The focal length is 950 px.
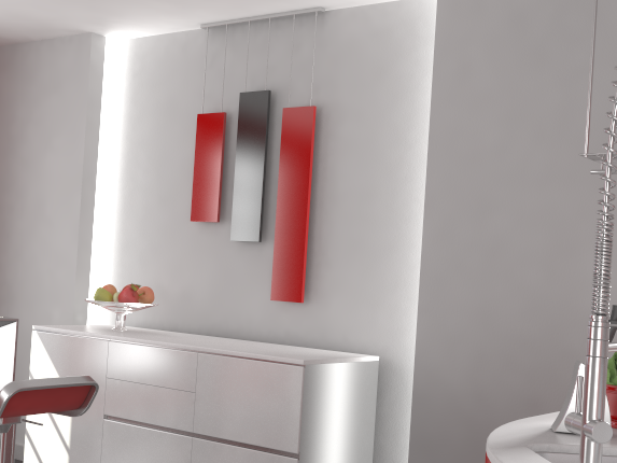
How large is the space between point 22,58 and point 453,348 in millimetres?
3492

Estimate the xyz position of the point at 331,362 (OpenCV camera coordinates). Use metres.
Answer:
(0.10, 0.58, 4.19)

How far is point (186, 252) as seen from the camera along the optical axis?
17.7ft

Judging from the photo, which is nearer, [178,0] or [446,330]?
[446,330]

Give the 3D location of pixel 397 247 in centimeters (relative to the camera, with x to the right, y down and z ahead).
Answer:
(43, 8, 458)

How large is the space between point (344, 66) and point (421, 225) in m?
0.94

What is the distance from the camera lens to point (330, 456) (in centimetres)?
419

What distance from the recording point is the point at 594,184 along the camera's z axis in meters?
3.83

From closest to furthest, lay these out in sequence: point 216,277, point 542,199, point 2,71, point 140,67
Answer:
point 542,199 → point 216,277 → point 140,67 → point 2,71

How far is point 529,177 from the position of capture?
400cm

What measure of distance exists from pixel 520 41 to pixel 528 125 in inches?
14.2

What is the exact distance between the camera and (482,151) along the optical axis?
13.6 feet

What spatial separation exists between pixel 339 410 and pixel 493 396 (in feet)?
2.26

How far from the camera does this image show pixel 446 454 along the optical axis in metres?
4.12

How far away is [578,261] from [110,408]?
2.35 m

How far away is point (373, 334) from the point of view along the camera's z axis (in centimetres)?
462

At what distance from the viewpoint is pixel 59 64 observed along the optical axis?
5.83m

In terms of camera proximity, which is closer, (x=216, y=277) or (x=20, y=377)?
(x=216, y=277)

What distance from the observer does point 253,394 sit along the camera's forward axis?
4.16 metres

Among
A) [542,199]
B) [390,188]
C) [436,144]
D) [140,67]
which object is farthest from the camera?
[140,67]

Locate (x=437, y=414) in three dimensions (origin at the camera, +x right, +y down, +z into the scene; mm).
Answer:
(563, 797, 4157)

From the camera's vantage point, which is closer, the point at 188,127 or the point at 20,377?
the point at 188,127

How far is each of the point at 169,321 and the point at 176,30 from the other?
5.48 feet
